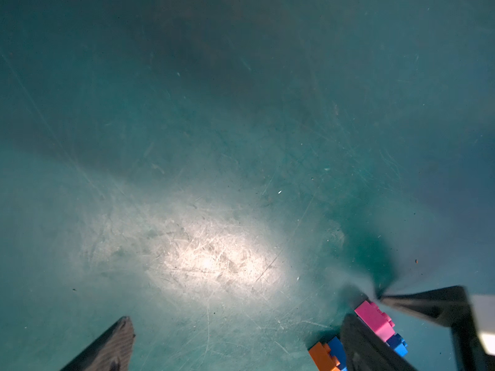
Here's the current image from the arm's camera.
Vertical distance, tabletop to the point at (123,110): 0.0 centimetres.
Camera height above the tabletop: 14.6 centimetres.
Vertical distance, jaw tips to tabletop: 8.0 centimetres.
